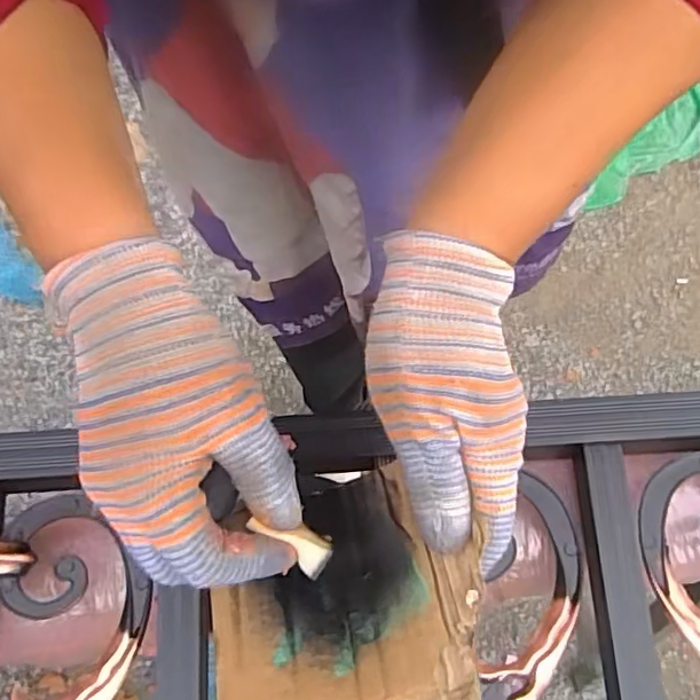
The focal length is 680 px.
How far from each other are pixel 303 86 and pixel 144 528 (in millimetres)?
242

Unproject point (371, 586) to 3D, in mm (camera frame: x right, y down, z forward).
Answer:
(10, 107, 293)

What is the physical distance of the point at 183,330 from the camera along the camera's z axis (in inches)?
10.54

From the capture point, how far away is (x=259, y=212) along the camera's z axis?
516mm

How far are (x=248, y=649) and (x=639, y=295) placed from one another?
43.39 inches

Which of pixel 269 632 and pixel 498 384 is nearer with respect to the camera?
pixel 498 384

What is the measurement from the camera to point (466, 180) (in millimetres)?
276

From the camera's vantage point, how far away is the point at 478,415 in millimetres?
258

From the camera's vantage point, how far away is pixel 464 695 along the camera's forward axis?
0.249 metres

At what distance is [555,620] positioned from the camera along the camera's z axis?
1.285ft

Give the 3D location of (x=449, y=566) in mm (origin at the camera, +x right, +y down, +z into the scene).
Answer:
(43, 93, 278)

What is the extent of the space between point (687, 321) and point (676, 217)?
20.7 cm

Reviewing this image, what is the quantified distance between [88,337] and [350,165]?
188 millimetres

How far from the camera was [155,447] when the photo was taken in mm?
255

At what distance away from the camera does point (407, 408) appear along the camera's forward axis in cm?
26.0

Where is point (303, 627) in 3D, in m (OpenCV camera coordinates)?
(-0.022, 0.126, 0.292)

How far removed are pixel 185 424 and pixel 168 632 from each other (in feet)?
0.637

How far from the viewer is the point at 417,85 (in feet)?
1.208

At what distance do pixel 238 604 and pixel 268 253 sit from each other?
0.309 m
